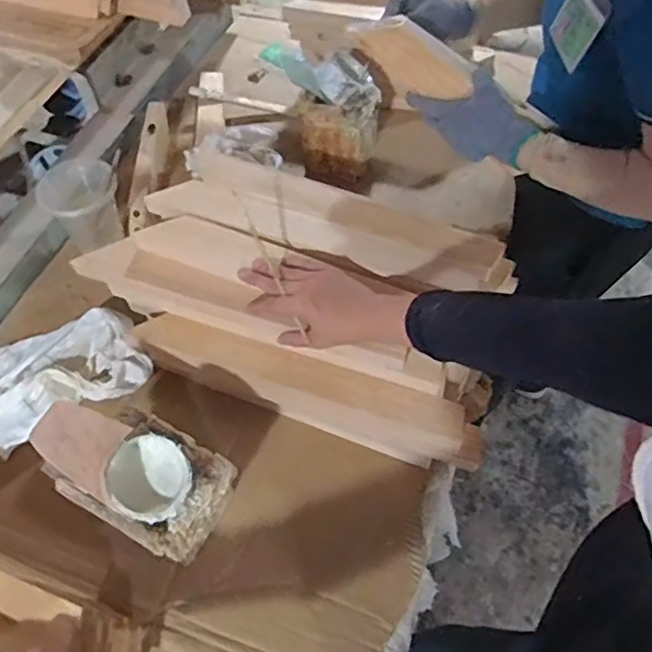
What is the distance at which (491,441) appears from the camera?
1552 millimetres

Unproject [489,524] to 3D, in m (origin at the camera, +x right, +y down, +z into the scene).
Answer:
(0.382, 0.464, 1.455)

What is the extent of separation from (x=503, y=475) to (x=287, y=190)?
3.323ft

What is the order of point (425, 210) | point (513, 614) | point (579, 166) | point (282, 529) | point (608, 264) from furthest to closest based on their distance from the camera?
point (513, 614)
point (425, 210)
point (608, 264)
point (282, 529)
point (579, 166)

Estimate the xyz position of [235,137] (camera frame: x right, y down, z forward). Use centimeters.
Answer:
(-15.6, -32.3, 104.4)

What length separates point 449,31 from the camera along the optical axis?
93.7 centimetres

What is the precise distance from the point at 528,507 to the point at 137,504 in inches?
44.62

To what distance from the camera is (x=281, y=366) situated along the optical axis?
772 millimetres

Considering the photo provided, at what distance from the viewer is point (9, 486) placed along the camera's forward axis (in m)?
0.782

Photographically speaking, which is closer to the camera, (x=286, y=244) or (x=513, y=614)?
(x=286, y=244)

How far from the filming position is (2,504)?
0.768 meters

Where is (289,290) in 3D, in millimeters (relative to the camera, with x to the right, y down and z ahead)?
(-41, -40, 692)

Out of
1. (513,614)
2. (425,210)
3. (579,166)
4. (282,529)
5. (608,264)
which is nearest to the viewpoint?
(579,166)

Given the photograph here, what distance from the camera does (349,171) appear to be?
1061mm

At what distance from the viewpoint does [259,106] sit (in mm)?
1152

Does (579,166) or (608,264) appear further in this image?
(608,264)

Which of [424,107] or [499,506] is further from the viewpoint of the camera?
[499,506]

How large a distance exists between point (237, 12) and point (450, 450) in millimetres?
1069

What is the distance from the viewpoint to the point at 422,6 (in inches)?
35.49

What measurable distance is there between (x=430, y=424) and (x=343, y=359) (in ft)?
0.425

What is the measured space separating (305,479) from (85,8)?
0.741m

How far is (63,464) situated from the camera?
595mm

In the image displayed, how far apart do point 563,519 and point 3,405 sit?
122.4cm
